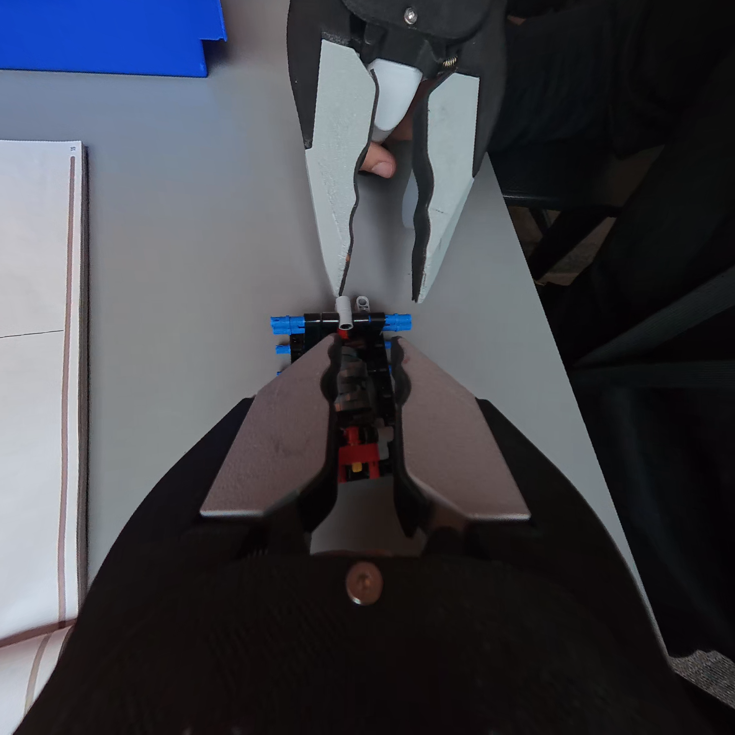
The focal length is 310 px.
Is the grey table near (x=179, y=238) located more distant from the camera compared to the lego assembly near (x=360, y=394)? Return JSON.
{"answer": true}
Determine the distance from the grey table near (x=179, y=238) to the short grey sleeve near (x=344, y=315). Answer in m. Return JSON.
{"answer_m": 0.126}
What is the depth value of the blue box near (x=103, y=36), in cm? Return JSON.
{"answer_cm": 20.2}
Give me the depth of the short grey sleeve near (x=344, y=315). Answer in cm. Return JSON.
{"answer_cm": 15.3}
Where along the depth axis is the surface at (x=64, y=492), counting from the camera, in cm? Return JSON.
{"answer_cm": 13.6}
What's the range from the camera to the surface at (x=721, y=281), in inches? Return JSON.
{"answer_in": 6.2}
